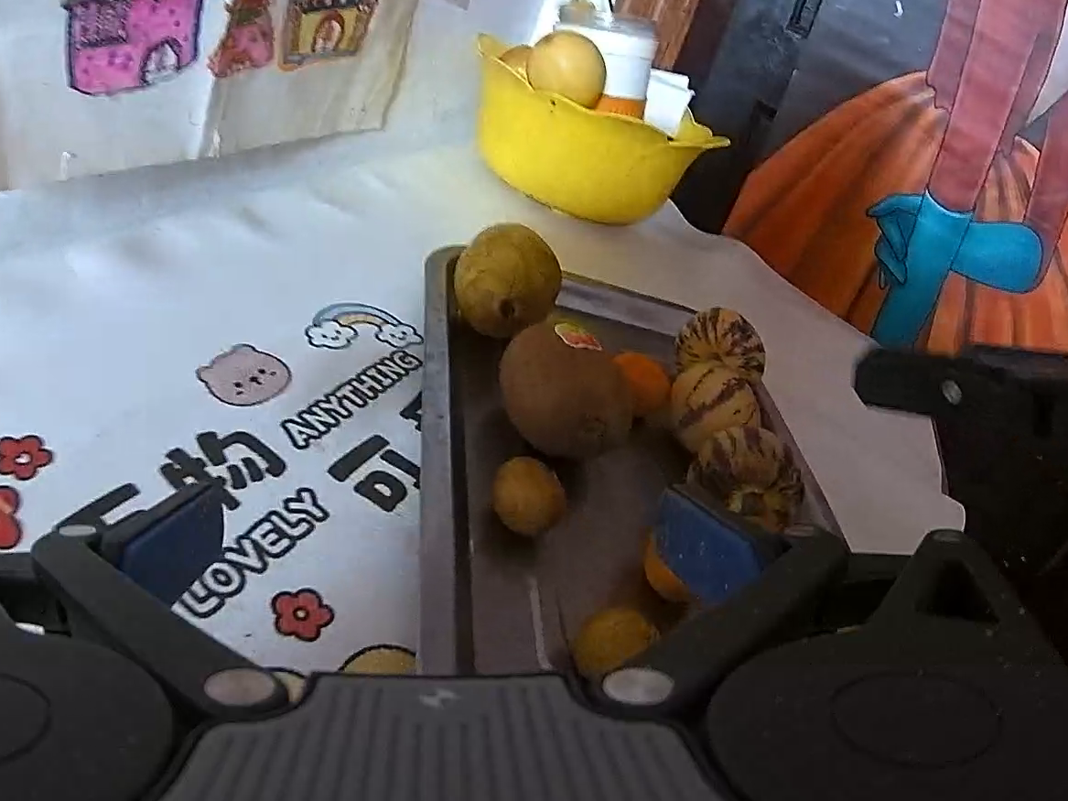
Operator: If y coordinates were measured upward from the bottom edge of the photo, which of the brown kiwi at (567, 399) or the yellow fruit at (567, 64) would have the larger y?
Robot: the yellow fruit
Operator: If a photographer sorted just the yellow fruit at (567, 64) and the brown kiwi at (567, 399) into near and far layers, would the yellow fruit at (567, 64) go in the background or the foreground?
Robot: the background
